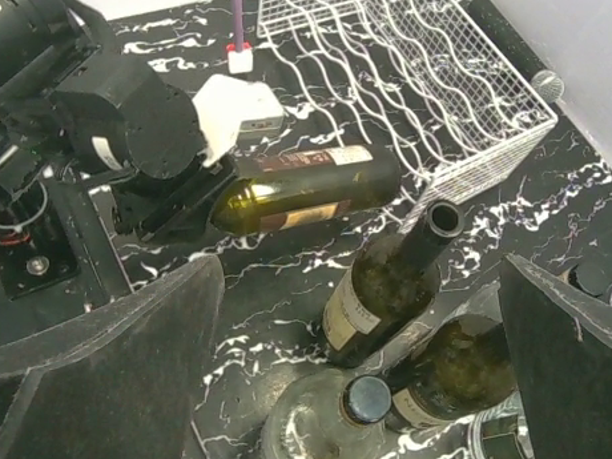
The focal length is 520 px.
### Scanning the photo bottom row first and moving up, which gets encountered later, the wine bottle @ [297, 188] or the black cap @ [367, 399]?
the wine bottle

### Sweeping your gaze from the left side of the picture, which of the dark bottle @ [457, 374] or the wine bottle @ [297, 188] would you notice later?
the dark bottle

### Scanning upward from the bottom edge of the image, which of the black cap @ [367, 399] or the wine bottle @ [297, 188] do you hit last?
the wine bottle

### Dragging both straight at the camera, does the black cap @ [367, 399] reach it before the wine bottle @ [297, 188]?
yes

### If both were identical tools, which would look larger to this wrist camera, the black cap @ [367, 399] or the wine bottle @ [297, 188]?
the black cap

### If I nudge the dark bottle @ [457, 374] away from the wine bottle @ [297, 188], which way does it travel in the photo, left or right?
right

